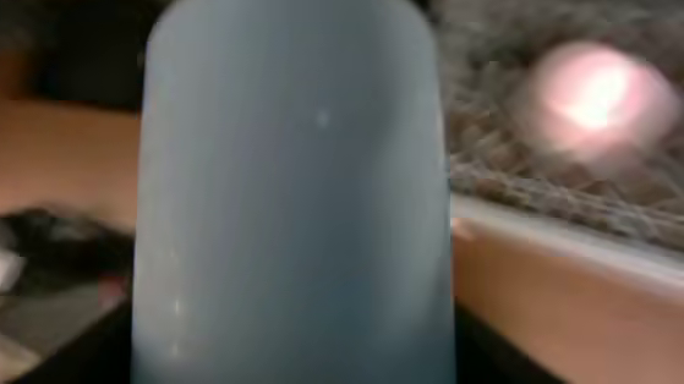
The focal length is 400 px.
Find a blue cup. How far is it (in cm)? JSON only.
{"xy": [294, 164], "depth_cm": 6.6}
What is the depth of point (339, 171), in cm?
6.7
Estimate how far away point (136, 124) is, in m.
0.591
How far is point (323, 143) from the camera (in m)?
0.067
